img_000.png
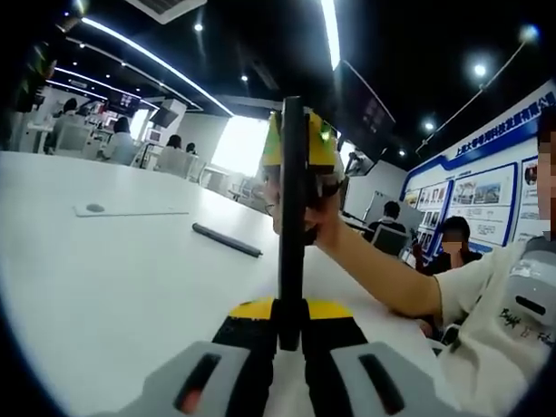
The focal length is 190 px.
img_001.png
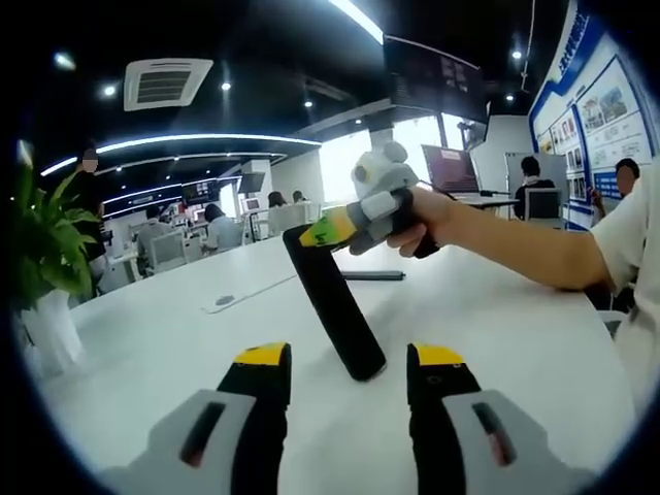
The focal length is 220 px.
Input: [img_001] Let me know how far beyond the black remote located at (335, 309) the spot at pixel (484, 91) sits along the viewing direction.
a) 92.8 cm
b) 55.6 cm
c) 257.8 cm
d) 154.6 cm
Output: b
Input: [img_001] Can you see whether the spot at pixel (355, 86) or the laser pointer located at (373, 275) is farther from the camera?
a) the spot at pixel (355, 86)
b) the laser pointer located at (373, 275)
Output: a
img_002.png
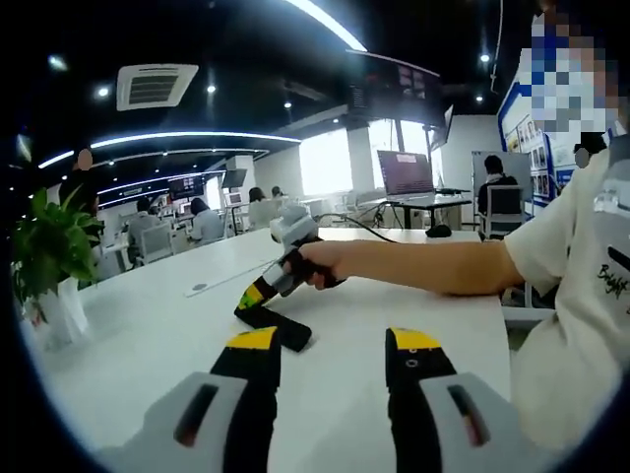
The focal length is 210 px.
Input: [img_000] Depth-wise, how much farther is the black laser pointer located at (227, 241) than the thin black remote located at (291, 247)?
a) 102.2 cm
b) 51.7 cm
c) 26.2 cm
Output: c
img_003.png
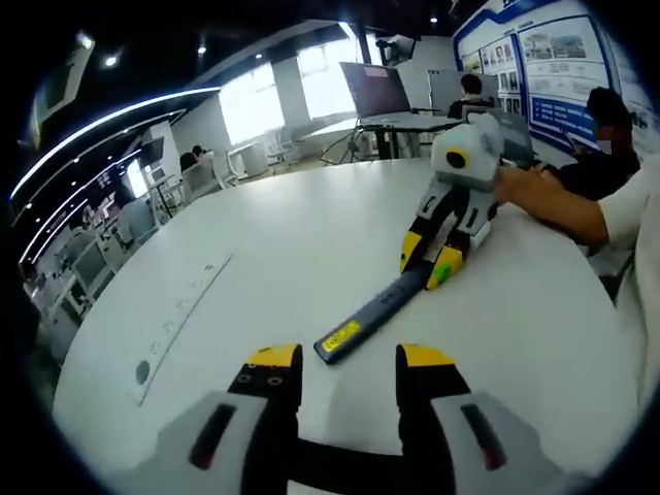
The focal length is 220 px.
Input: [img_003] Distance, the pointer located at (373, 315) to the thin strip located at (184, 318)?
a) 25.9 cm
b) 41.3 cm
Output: a
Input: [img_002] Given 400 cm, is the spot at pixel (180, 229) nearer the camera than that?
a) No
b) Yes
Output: b
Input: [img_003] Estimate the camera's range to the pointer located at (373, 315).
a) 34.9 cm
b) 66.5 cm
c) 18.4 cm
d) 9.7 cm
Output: c
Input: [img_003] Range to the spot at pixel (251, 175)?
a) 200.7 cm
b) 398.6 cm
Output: b
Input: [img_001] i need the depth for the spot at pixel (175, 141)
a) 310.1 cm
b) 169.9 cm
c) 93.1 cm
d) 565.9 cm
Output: a
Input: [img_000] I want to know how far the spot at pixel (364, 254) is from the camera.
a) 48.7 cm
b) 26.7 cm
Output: b
